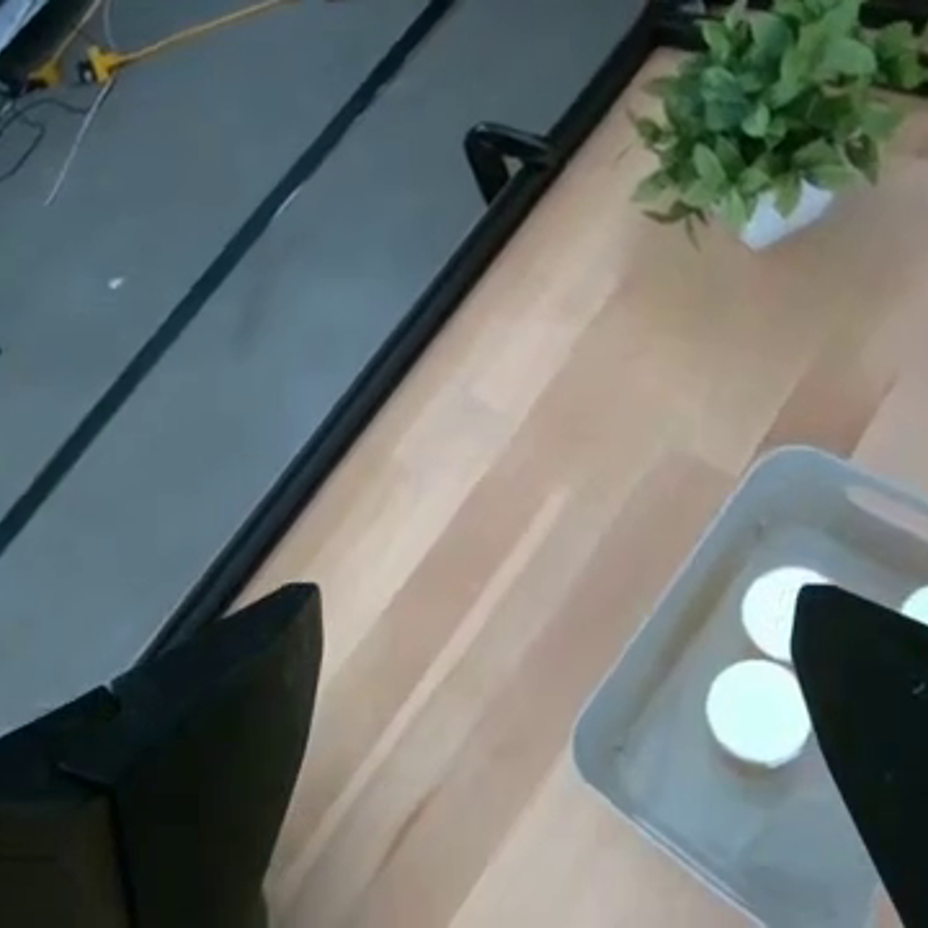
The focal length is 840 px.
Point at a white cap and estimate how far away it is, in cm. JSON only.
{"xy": [759, 717], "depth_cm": 38.3}
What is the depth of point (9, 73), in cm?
273.1
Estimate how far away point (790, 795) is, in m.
0.421
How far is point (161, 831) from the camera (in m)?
0.066
